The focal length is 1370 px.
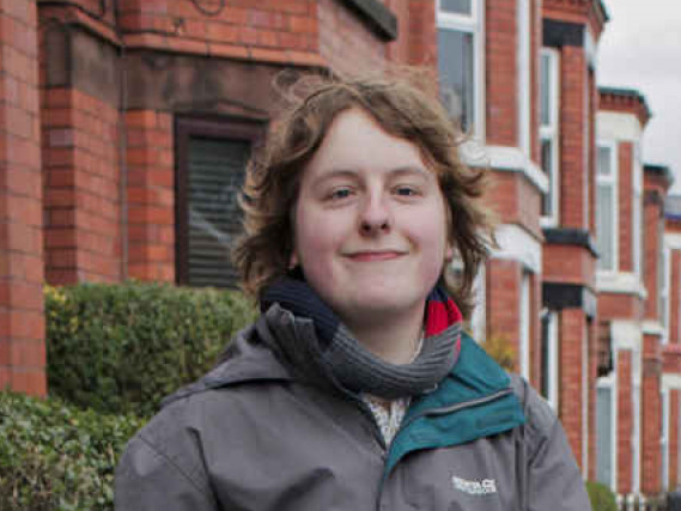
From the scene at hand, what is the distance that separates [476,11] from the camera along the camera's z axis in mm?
13921

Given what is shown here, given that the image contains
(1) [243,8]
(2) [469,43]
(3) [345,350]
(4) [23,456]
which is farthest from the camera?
(2) [469,43]

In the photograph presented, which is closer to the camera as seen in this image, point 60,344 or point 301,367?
point 301,367

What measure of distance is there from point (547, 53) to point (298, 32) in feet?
40.4

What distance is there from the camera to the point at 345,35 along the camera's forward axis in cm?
922

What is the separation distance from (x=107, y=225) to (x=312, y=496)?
613 cm

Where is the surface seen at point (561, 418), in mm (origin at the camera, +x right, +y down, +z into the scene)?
(2887, 2121, 17737)

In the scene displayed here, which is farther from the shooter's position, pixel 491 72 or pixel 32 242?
pixel 491 72

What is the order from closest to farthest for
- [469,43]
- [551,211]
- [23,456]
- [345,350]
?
1. [345,350]
2. [23,456]
3. [469,43]
4. [551,211]

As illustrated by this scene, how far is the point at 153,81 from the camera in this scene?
27.4 feet

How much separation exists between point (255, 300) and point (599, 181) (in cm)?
2523

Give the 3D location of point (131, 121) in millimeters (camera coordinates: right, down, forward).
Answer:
(-1262, -807, 8287)

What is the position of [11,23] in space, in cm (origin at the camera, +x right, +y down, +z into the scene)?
(-139, -98, 584)

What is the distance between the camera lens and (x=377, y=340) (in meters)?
2.29

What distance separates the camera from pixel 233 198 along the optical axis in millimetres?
8688

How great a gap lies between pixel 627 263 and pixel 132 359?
70.2ft

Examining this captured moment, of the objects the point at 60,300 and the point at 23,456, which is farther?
the point at 60,300

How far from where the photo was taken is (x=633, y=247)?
2706cm

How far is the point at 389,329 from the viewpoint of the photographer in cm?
228

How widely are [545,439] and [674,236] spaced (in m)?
37.8

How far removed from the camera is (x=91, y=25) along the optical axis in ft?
25.7

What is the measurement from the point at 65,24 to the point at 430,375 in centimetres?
595

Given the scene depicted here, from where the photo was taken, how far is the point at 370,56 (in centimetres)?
977
